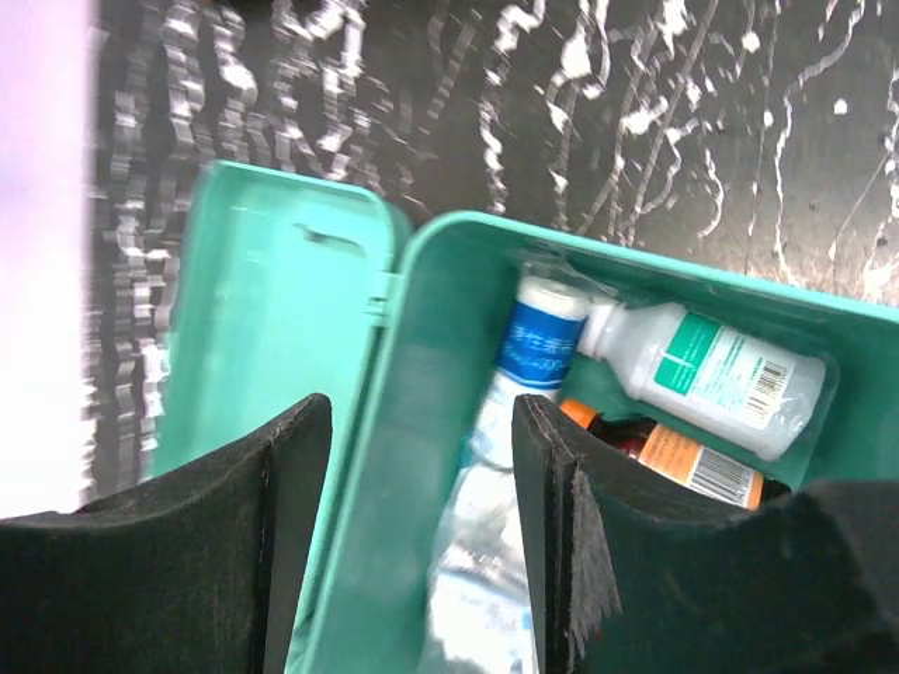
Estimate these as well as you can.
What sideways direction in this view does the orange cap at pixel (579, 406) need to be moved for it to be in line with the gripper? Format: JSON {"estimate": "left"}
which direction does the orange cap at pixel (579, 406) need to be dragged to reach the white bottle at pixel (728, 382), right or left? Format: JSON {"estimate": "right"}
